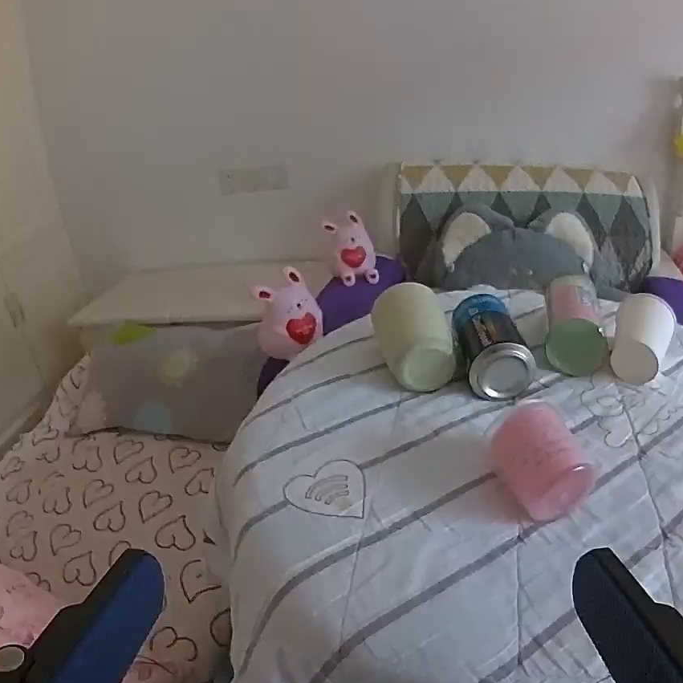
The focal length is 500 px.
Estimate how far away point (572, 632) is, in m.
0.257
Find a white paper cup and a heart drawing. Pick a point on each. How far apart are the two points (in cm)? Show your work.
White paper cup: at (645, 318), depth ~ 44.9 cm
Heart drawing: at (337, 489), depth ~ 37.9 cm
Difference in the image plane ~ 35.0 cm
Depth difference = 44.9 - 37.9 = 7.0 cm
Distance = sqrt(difference in the image plane**2 + depth difference**2) = sqrt(35.0**2 + 7.0**2) = 35.7 cm
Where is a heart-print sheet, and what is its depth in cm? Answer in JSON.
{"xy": [61, 506], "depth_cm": 101.1}
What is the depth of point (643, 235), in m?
1.060
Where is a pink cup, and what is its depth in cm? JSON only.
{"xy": [538, 459], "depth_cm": 32.0}
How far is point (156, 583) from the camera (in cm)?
10.3
